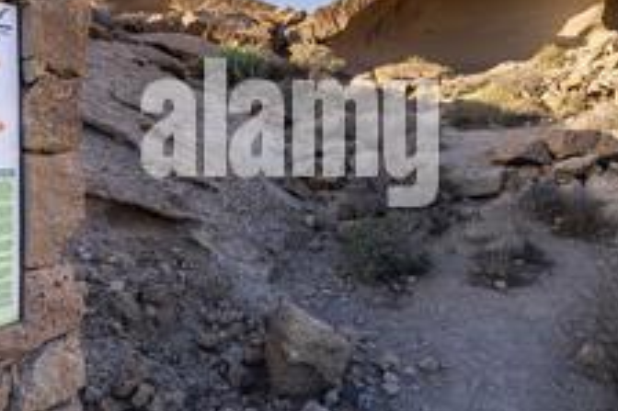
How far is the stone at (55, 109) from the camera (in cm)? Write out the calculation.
Edge pixels: (49, 74), (49, 153)
True size ≈ 28.9 cm
Apparent size = 153 - 74 = 79 px
Focal length ≈ 590 px
Distance = focal length * true size / apparent size = 590 * 28.9 / 79 = 215.8 cm
